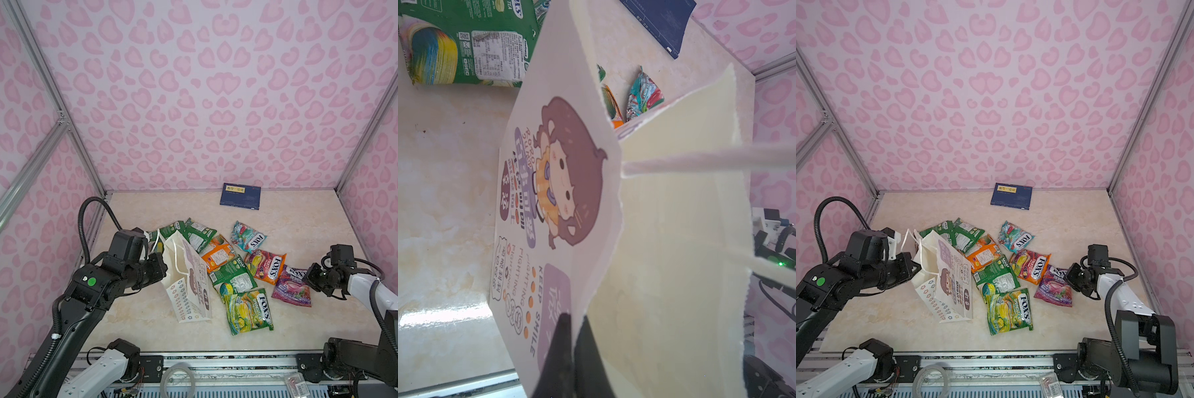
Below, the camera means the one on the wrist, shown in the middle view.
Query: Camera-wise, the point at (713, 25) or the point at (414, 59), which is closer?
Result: The point at (414, 59).
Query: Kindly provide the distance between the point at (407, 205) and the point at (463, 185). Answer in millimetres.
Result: 63 mm.
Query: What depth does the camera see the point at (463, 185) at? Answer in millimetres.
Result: 273 mm.
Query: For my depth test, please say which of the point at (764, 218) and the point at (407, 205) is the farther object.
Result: The point at (764, 218).
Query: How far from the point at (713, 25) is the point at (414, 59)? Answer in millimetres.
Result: 721 mm.
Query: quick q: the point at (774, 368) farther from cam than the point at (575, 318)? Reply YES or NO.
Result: YES.
